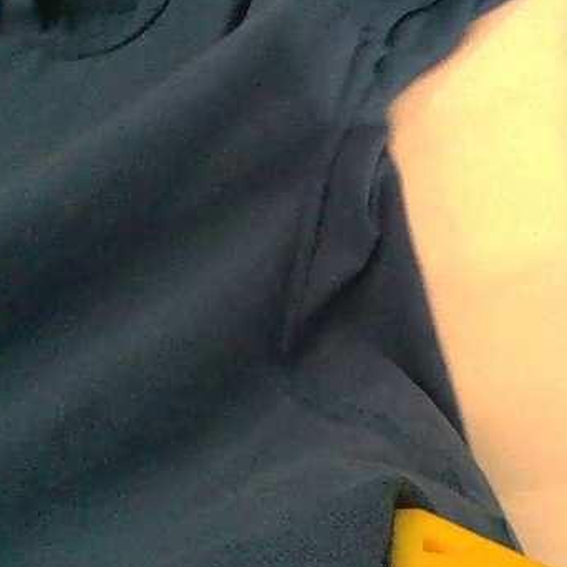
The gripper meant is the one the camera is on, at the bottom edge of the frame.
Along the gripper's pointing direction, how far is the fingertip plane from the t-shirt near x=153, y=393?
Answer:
150 mm
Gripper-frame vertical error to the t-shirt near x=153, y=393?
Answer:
Down 75 mm
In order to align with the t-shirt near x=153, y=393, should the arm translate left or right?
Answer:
Left
